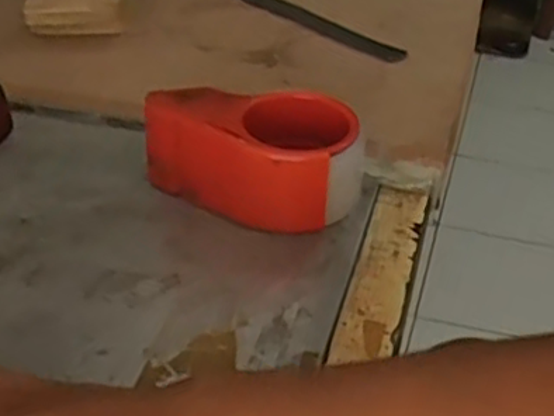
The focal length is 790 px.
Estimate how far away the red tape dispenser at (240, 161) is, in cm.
51.5
